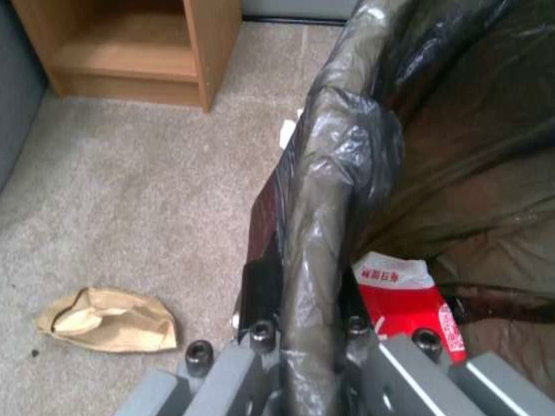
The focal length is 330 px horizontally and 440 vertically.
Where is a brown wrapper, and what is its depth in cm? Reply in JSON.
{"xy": [106, 321], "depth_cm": 48.6}
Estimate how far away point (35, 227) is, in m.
0.648
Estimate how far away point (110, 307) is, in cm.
50.9
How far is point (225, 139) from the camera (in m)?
0.722
